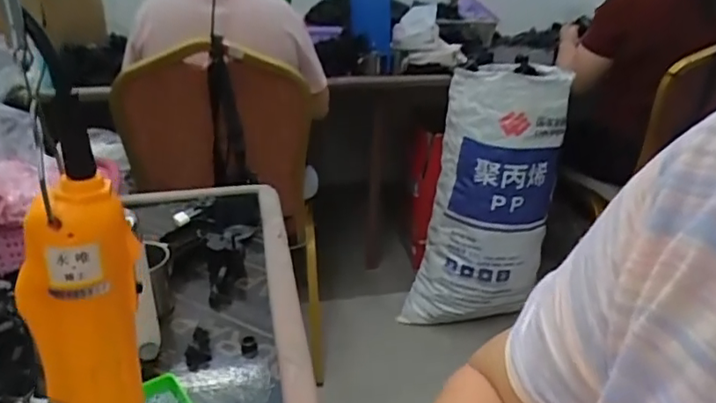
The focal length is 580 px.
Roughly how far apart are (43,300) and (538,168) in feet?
5.34

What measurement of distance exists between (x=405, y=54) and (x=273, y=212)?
56.23 inches

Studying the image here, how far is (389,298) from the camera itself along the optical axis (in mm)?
2126

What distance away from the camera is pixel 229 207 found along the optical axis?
87.1 cm

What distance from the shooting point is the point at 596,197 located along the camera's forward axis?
189.4 cm

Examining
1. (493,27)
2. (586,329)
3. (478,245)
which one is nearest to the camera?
(586,329)

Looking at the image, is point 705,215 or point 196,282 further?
point 196,282

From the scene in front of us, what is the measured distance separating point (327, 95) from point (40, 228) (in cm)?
141.6

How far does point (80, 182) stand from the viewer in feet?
0.73

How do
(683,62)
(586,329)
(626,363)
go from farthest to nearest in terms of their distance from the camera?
(683,62) > (586,329) > (626,363)

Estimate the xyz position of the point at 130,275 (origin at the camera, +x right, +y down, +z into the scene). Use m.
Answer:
(-0.095, 0.031, 0.243)

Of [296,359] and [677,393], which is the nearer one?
[677,393]

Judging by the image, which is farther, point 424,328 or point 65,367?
point 424,328

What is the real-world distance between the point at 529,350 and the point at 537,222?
60.87 inches

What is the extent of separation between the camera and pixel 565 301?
29.7cm

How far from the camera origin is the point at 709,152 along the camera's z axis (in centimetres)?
23.9

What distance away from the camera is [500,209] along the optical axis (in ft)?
5.66

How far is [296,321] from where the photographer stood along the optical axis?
573 millimetres

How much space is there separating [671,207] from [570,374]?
0.10 metres

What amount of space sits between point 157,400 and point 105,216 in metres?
0.30

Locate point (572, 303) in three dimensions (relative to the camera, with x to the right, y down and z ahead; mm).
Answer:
(107, 51, 291)

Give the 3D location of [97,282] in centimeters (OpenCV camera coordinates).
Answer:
(-10.2, 3.2, 22.8)

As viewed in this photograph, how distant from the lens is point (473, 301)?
1.88 meters
